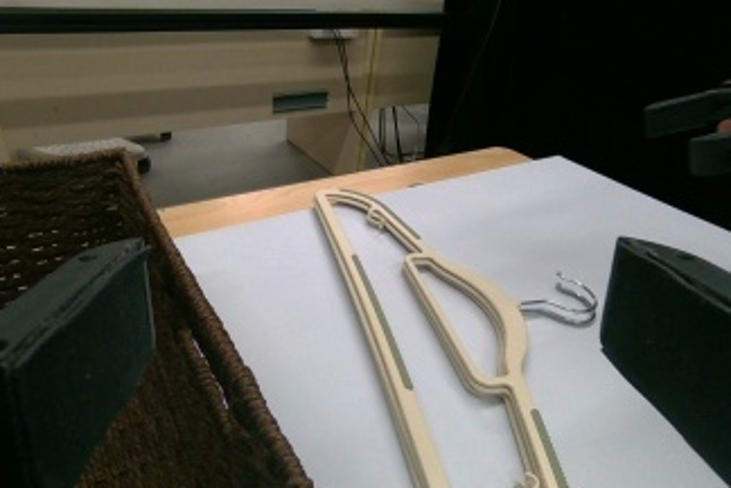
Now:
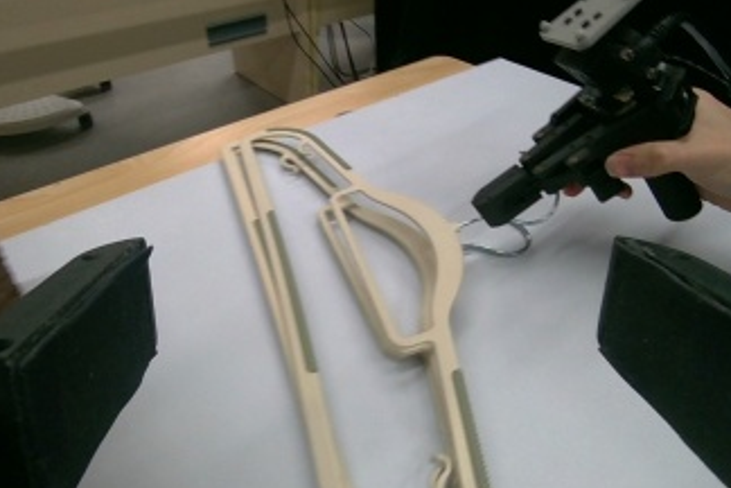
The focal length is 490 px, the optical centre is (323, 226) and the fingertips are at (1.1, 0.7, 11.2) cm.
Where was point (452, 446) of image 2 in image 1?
[539, 468]
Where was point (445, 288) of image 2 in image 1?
[515, 343]
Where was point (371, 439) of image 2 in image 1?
[463, 456]
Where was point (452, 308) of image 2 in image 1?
[523, 360]
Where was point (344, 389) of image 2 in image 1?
[437, 411]
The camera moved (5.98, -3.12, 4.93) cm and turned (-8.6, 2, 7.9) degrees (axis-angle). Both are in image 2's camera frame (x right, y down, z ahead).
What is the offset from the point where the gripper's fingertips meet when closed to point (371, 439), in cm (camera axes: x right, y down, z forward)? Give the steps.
Match in image 1: (463, 456)
Lens distortion: small
With the camera's turn undone = (463, 456) rotated by (8.6, -2, -7.9) degrees = (461, 352)
Disparity in x = 461 - 371 = 90 px
Pixels from centre = 461 - 323 = 138 px
Depth = (focal length * move right - pixels from centre * move ahead) / disparity = (490 * 5.98 - 138 * 4.93) / 90 = (2930.2 - 680.34) / 90 = 2249.86 / 90 = 25.0 cm
Right of the camera = (x - centre x) * depth / focal length = (371 - 323) * 25.0 / 490 = 2.4 cm
Down from the camera = (y - centre y) * depth / focal length = (439 - 226) * 25.0 / 490 = 10.9 cm
Offset = (right, down, depth) - fingertips = (2.4, 10.9, 25.0) - (1.1, 0.7, 11.2) = (1.3, 10.2, 13.8) cm
Would the fingertips close on that exact spot? no
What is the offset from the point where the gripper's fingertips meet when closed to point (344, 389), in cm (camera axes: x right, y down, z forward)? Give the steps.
Match in image 1: (437, 411)
Lens distortion: small
With the camera's turn undone = (437, 411) rotated by (8.6, -2, -7.9) degrees = (433, 315)
Disparity in x = 433 - 344 = 89 px
Pixels from centre = 433 - 323 = 110 px
Depth = (focal length * move right - pixels from centre * move ahead) / disparity = (490 * 5.98 - 110 * 4.93) / 89 = (2930.2 - 542.3) / 89 = 2387.9 / 89 = 26.8 cm
Right of the camera = (x - centre x) * depth / focal length = (344 - 323) * 26.8 / 490 = 1.1 cm
Down from the camera = (y - centre y) * depth / focal length = (389 - 226) * 26.8 / 490 = 8.9 cm
Offset = (right, down, depth) - fingertips = (1.1, 8.9, 26.8) - (1.1, 0.7, 11.2) = (0.0, 8.2, 15.6) cm
Would the fingertips close on that exact spot? no
